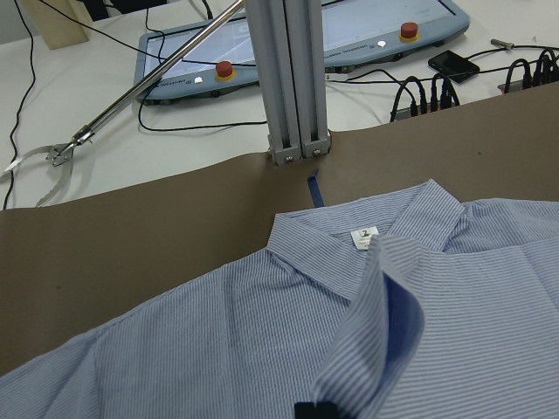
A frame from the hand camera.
Tell me the distance from the camera to the collar label at (364, 236). Tell me briefly. -> The collar label at (364, 236) sits about 392 millimeters away.
Can you see whether the spot at pixel (316, 396) or the aluminium post at (287, 78) is farther from the camera? Tell me briefly. -> My answer is the aluminium post at (287, 78).
Report the depth value at the pinched cloth at (375, 350). Tell me briefly. -> It's about 169 millimeters away.
Depth-wise, how much farther is the spot at pixel (428, 87) than the spot at pixel (481, 245)? Tell me briefly. -> Roughly 300 millimeters farther from the camera.
Depth reading at the spot at pixel (225, 335)? Tell me briefly. -> Approximately 351 millimeters.
Need the closer of the spot at pixel (205, 188) and the spot at pixel (153, 314) to the camera. Tell me briefly. -> The spot at pixel (153, 314), it seems.
